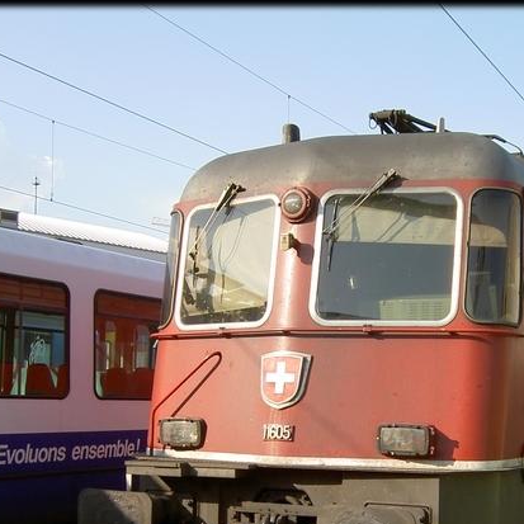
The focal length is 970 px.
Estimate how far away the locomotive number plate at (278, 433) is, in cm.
650.1
